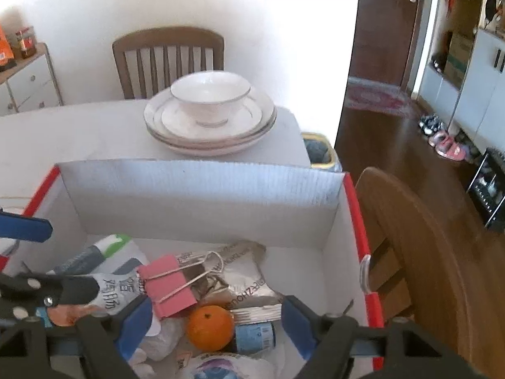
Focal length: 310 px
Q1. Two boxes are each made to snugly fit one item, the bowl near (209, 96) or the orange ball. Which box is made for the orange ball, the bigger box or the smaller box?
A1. the smaller box

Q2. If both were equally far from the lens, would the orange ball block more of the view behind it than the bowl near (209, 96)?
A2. no

